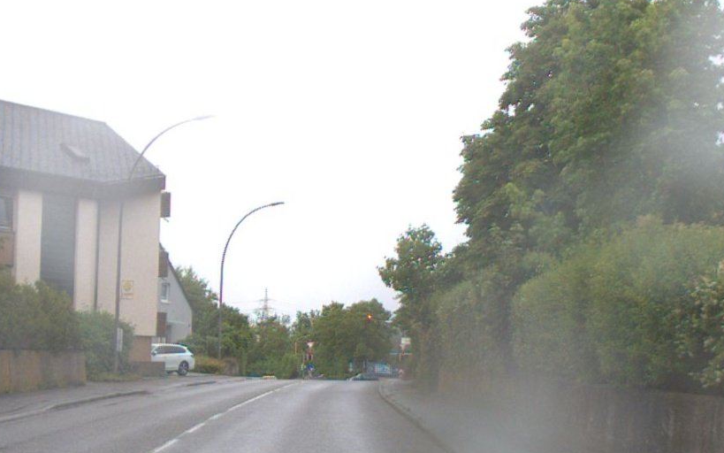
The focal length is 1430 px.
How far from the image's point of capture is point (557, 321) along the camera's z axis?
2049 cm

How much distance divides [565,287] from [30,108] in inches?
1908

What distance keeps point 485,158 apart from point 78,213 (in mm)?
22499

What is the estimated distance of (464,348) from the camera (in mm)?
34824

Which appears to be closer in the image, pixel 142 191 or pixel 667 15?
pixel 667 15

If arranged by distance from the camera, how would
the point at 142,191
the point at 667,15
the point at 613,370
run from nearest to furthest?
1. the point at 613,370
2. the point at 667,15
3. the point at 142,191

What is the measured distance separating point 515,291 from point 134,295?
31011mm

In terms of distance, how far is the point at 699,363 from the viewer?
14519 millimetres

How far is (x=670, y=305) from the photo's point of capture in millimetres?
14411

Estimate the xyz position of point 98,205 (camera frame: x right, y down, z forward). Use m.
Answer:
(-11.24, -0.85, 60.87)

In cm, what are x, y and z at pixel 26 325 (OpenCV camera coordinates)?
(-873, 243, 3679)

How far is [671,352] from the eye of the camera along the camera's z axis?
14553 mm

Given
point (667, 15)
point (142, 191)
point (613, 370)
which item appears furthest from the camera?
point (142, 191)

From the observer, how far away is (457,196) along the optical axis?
4377 cm

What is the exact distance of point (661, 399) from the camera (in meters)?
15.4

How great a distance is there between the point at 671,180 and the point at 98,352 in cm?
3756

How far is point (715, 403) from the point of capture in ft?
43.8

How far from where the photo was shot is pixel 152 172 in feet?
215

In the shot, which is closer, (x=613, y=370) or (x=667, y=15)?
(x=613, y=370)

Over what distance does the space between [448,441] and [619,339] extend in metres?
4.51

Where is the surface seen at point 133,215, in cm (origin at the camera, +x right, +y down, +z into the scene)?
(-1037, -49, 6451)

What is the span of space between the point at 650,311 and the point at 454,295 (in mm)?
20738
